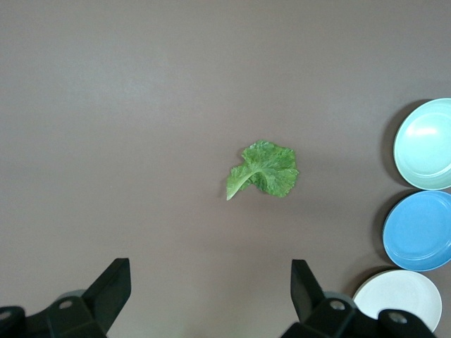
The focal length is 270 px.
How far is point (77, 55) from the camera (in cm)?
54.7
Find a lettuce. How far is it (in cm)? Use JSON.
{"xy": [268, 167], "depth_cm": 58.8}
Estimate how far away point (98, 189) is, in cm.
60.0
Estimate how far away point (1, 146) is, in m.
0.575
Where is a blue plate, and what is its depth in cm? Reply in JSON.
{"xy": [417, 228], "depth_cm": 63.9}
